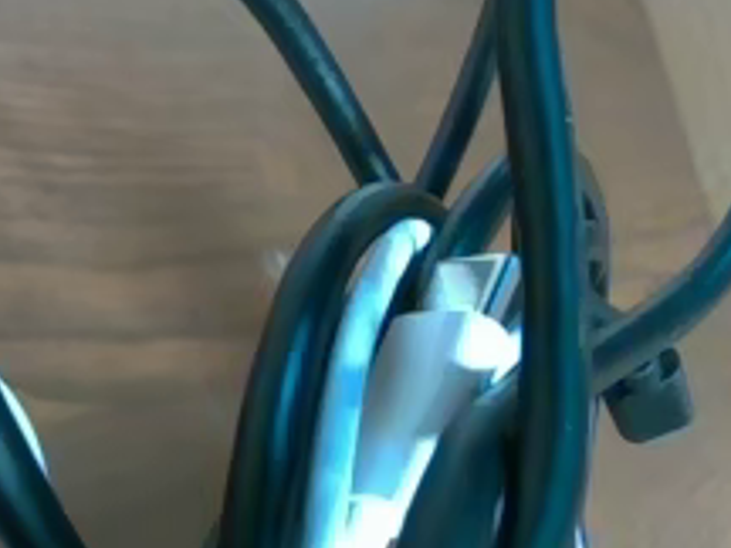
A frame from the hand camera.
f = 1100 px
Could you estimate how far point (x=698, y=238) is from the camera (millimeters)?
Roughly 856mm
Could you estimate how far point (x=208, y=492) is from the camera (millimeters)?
Roughly 374mm
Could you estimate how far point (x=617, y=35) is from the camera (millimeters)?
Roughly 847mm
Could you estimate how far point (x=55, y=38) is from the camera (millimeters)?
Roughly 376mm
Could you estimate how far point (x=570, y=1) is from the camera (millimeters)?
Roughly 791mm
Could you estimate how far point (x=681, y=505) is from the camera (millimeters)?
Roughly 691mm
